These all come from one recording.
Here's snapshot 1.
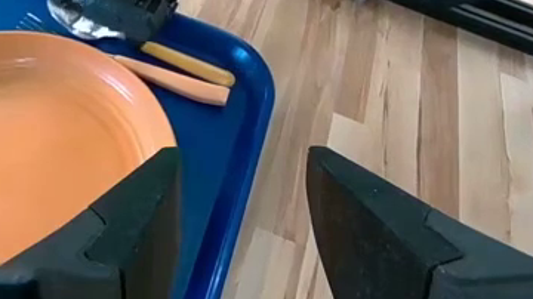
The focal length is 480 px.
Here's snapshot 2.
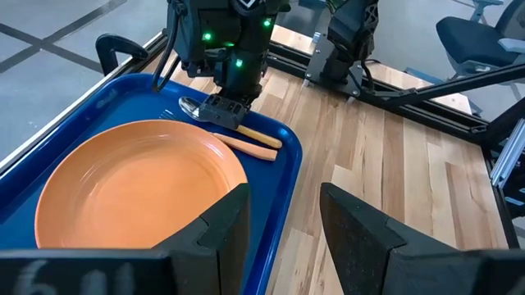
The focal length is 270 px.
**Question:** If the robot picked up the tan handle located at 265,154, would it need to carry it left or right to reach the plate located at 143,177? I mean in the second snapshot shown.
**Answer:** left

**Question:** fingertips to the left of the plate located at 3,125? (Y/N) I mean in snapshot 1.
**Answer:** N.

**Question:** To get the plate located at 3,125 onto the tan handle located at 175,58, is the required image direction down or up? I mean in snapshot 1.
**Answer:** up

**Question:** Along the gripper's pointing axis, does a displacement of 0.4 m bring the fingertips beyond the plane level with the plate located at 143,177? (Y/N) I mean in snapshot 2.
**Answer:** Y.

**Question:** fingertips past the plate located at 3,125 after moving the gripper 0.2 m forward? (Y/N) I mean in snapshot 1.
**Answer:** N.

